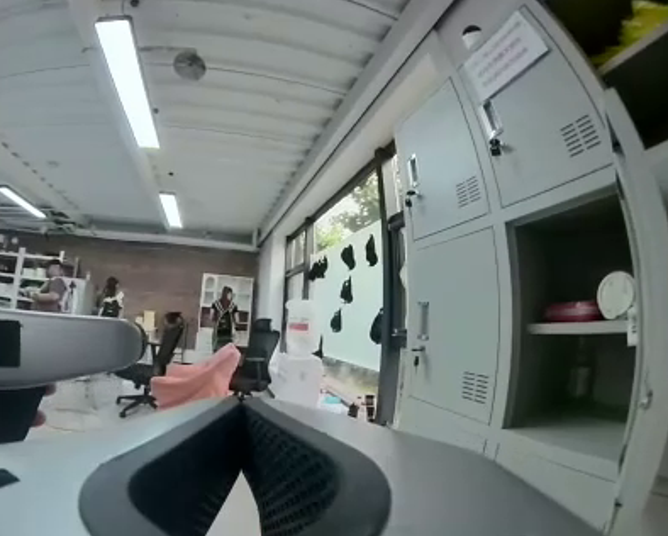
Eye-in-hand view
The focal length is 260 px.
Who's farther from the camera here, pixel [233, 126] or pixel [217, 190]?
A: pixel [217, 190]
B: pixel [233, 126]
A
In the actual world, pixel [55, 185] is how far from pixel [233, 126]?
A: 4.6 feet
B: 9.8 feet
B
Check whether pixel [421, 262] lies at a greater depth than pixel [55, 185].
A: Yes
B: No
B
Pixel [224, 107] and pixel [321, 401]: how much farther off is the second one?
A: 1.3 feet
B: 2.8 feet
A
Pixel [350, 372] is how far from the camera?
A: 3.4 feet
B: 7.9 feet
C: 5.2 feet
B
